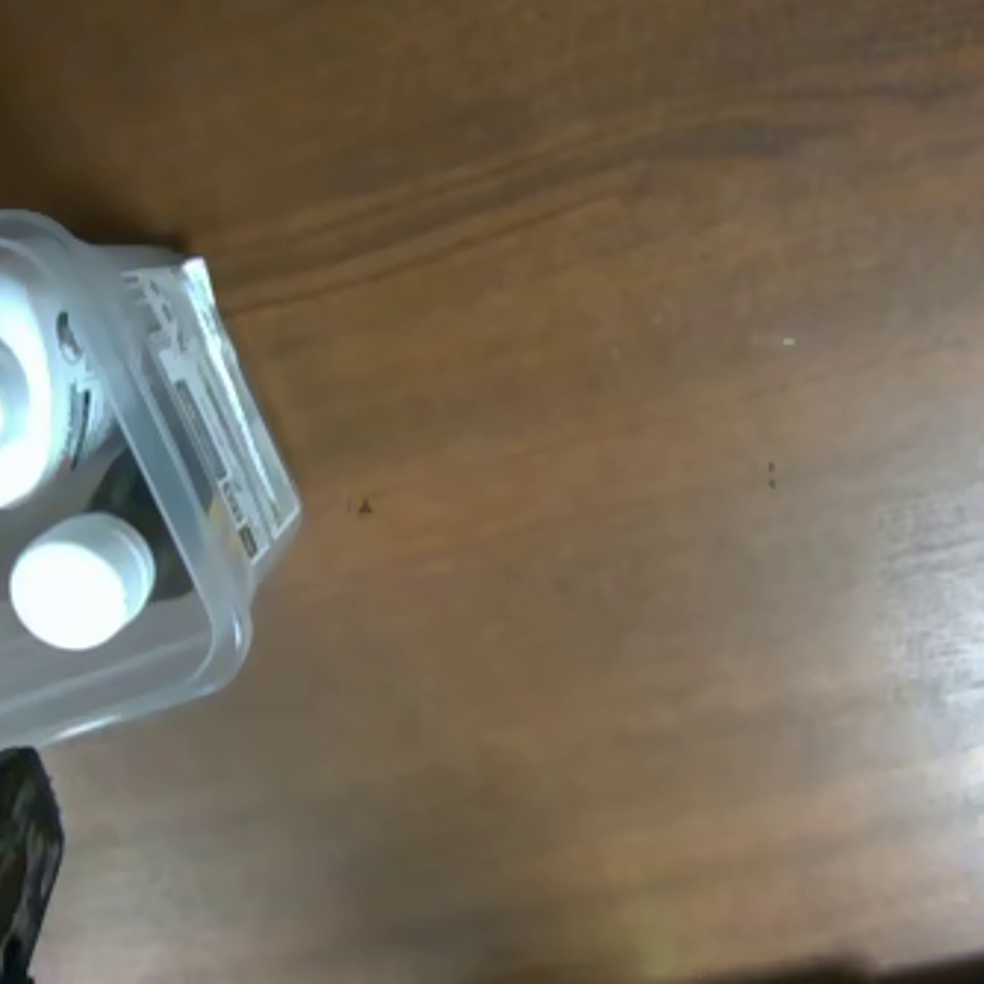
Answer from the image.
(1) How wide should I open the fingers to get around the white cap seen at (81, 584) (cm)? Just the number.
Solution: 3.5
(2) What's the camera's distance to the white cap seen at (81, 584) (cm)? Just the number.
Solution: 23.2
